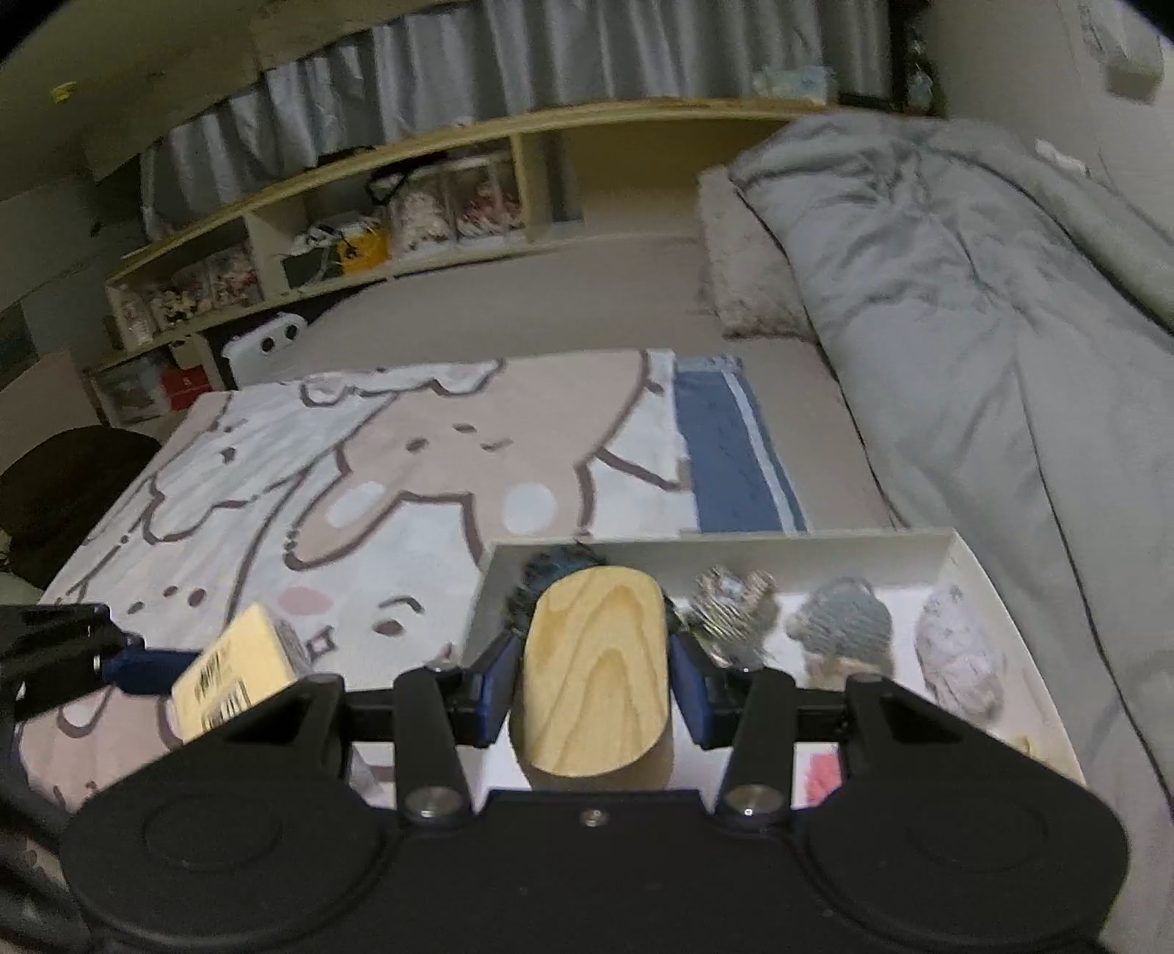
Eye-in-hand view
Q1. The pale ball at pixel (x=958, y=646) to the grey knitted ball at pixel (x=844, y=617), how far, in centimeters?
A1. 7

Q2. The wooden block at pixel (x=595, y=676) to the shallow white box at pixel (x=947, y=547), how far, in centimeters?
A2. 31

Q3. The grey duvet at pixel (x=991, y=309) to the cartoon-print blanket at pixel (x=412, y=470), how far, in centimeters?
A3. 59

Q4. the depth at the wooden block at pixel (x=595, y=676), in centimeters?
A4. 12

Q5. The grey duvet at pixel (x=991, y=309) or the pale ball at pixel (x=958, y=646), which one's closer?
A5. pale ball

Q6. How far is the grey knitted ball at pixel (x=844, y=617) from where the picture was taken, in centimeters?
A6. 27

